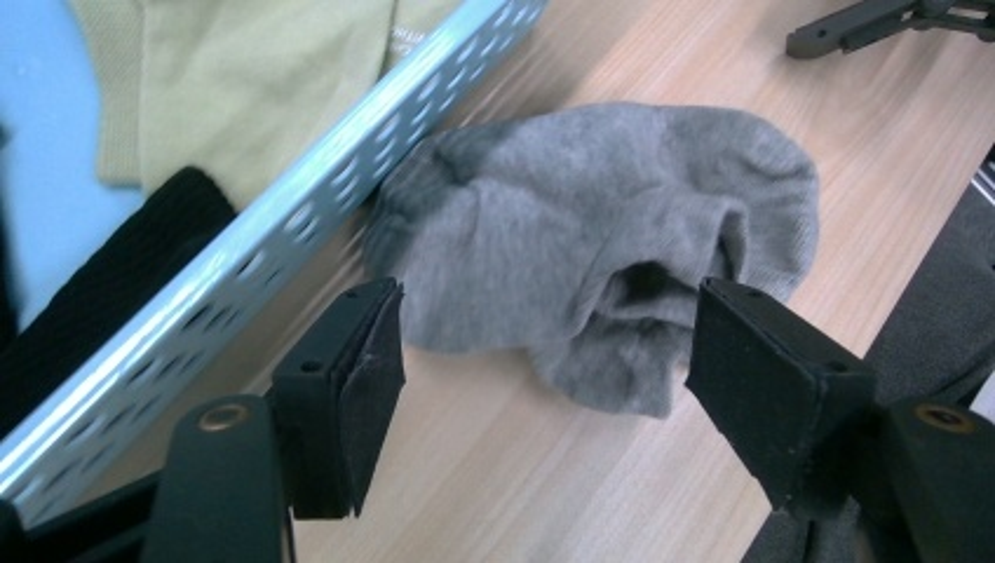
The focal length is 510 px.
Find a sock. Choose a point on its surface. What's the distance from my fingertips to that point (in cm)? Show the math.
Where the fingertips would meet: pixel (541, 315), depth ≈ 11.4 cm
Sock: pixel (587, 247), depth ≈ 15.3 cm
Forward = object depth - fingertip depth = 15.3 - 11.4 = 3.9 cm
Right of the fingertips ≈ 1.7 cm
Down from the fingertips ≈ -1.8 cm
Straight-line distance = √(forward² + right² + down²) = √(3.9² + 1.7² + (-1.8)²) = 4.6 cm
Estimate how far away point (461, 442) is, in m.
0.171
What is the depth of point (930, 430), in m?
0.062
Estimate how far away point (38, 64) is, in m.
0.149
